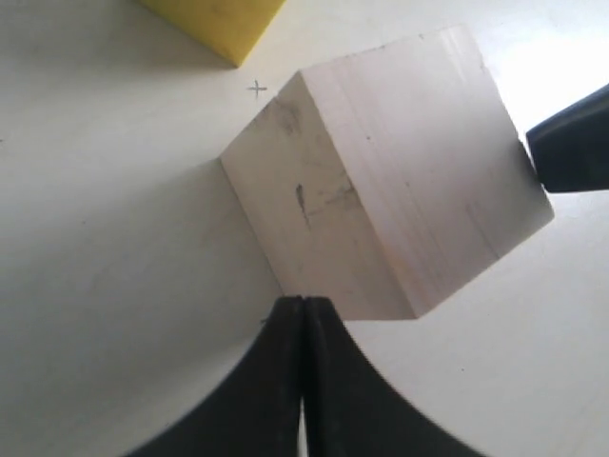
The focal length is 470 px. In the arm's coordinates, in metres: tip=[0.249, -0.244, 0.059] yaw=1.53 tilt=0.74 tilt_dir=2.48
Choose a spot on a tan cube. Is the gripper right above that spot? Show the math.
Tan cube: pixel (383, 180)
Going straight down, the gripper lands at: (217, 326)
Gap right in the image ≈ 0.016 m
Gap up in the image ≈ 0.039 m
Image right, in the arm's axes = (cos(yaw), sin(yaw)) = (cos(1.53), sin(1.53)) = (0.041, 0.999)
Image up, in the arm's axes = (-sin(yaw), cos(yaw)) = (-0.999, 0.041)
Move = gap right × image right + gap up × image up = 0.016 × (0.041, 0.999) + 0.039 × (-0.999, 0.041) = (-0.038, 0.018) m
New position = tip + move = (0.249, -0.244) + (-0.038, 0.018) = (0.211, -0.226) m
Distance to move = √((-0.038)² + 0.018²) = 0.042 m
Lined up (within 0.02 m)? 0.042 ≥ 0.02, so no
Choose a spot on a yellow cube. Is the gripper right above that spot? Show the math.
Yellow cube: pixel (229, 26)
Going straight down, the gripper lands at: (217, 326)
Gap right in the image ≈ -0.005 m (measured parallel to the ground, though from here the point appears right of the landing spot)
Gap up in the image ≈ 0.120 m
Image right, in the arm's axes = (cos(yaw), sin(yaw)) = (cos(1.53), sin(1.53)) = (0.041, 0.999)
Image up, in the arm's axes = (-sin(yaw), cos(yaw)) = (-0.999, 0.041)
Move = gap right × image right + gap up × image up = -0.005 × (0.041, 0.999) + 0.120 × (-0.999, 0.041) = (-0.120, 0.000) m
New position = tip + move = (0.249, -0.244) + (-0.120, 0.000) = (0.129, -0.244) m
Distance to move = √((-0.120)² + 0.000²) = 0.120 m
Lined up (within 0.02 m)? 0.120 ≥ 0.02, so no
